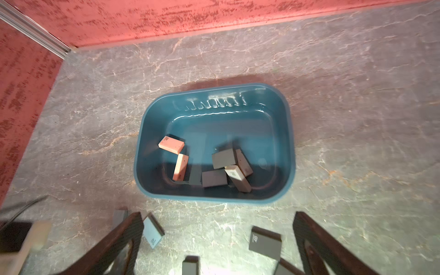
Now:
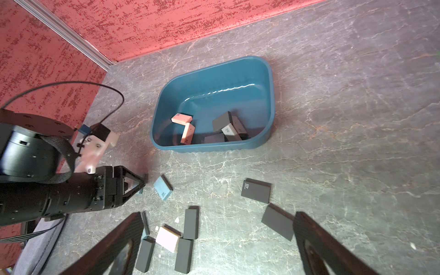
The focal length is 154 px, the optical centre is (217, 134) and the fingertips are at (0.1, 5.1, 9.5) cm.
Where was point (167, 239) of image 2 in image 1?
out of view
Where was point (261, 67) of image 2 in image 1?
[274, 98]
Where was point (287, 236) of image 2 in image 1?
out of view
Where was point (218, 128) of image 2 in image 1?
[220, 166]
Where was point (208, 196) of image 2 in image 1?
[208, 245]
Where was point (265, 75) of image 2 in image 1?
[279, 109]
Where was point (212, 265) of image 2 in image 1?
out of view
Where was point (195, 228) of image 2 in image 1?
out of view
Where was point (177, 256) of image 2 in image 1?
out of view
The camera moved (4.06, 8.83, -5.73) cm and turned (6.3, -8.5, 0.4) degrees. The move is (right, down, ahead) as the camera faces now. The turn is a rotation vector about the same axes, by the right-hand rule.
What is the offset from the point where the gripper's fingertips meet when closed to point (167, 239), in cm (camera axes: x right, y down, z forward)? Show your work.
Match in image 1: out of view, so can't triangulate
Estimated depth ≈ 28.1 cm
Right of the camera ≈ -9.0 cm
Down from the camera ≈ 17.9 cm
Offset = (right, down, depth) - fingertips = (-9.0, 17.9, 28.1) - (0.1, 5.1, 9.5) = (-9.1, 12.8, 18.6) cm
Would closing now pinch that exact spot? no
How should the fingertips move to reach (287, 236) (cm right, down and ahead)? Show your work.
Match in image 1: out of view, so can't triangulate
Estimated depth ≈ 21.7 cm
Right of the camera ≈ 9.8 cm
Down from the camera ≈ 13.3 cm
Offset = (right, down, depth) - fingertips = (9.8, 13.3, 21.7) - (0.1, 5.1, 9.5) = (9.7, 8.2, 12.2) cm
Would closing now pinch that exact spot? no
